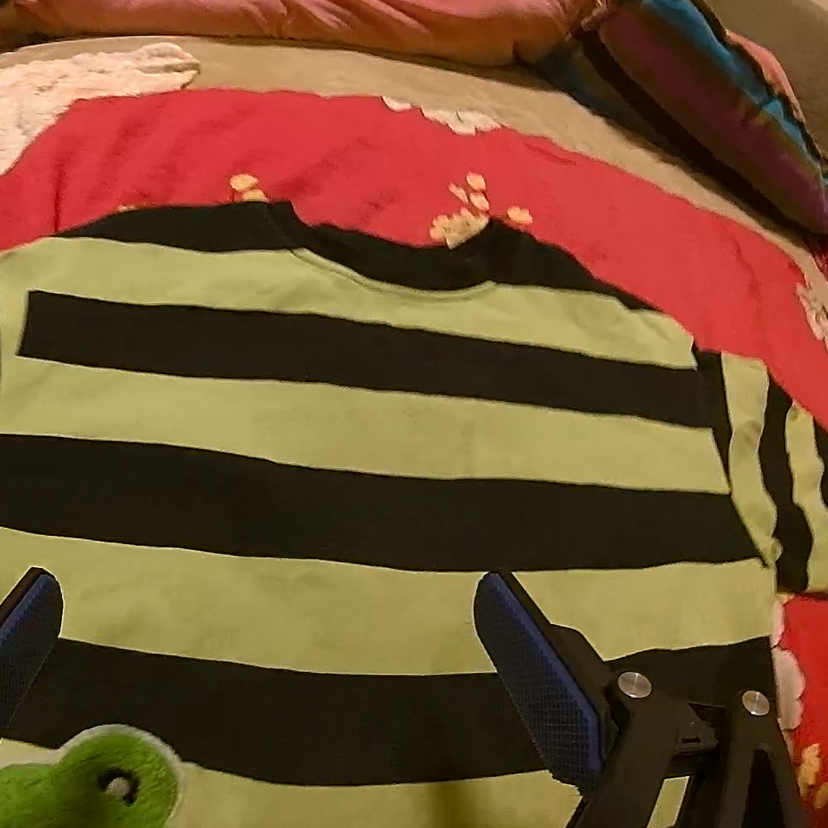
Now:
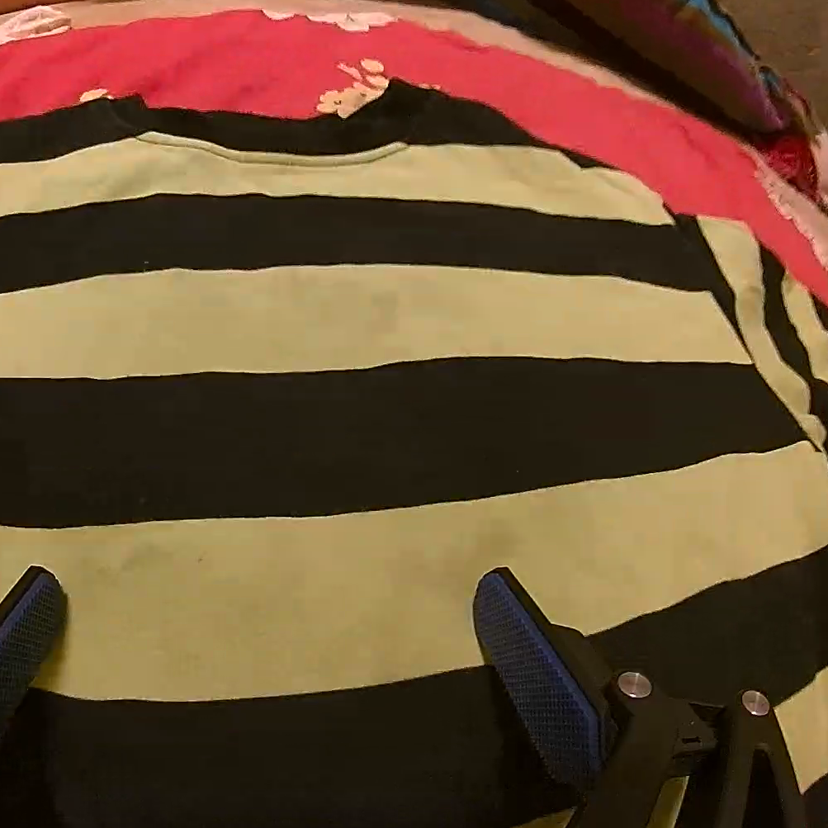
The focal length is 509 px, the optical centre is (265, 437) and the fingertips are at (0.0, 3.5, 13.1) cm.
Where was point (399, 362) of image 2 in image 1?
[468, 477]
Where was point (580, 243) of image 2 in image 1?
[614, 386]
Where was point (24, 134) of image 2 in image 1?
[196, 224]
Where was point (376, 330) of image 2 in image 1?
[456, 450]
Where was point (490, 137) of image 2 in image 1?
[562, 281]
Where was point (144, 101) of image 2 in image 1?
[294, 210]
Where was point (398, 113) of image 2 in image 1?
[494, 255]
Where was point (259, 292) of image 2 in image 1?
[381, 410]
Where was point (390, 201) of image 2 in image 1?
[478, 341]
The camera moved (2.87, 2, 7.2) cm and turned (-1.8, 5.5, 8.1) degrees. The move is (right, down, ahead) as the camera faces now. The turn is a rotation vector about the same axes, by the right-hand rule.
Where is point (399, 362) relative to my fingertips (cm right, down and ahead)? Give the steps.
Same point in image 1: (468, 477)
Lens distortion: small
Without the rotation = (468, 477) rotated by (1.8, -5.5, -8.1) degrees = (416, 435)
Parallax in y = 435 - 362 = 73 px
Pixels from centre = 435 - 437 = -2 px
Depth = (focal length * move down - pixels from centre * move ahead) / parallax = (509 * 2 - (-2) * 7.2) / 73 = (1018 - (-14.4)) / 73 = 1032.4 / 73 = 14.1 cm
Right of the camera = (x - centre x) * depth / focal length = (399 - 265) * 14.1 / 509 = 3.7 cm
Down from the camera = (y - centre y) * depth / focal length = (362 - 437) * 14.1 / 509 = -2.1 cm
From the fingertips = (right, down, depth) - fingertips = (3.7, -2.1, 14.1) - (0.0, 3.5, 13.1) = (3.7, -5.6, 1.0) cm
Between the fingers? no
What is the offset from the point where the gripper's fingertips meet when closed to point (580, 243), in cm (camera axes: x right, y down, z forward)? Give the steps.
Same point in image 1: (614, 386)
Lens distortion: too large to triangulate
Depth ≈ 16.8 cm
Right of the camera ≈ 12.9 cm
Down from the camera ≈ -7.9 cm
From the fingertips = (right, down, depth) - fingertips = (12.9, -7.9, 16.8) - (0.0, 3.5, 13.1) = (12.9, -11.4, 3.7) cm
Between the fingers? no
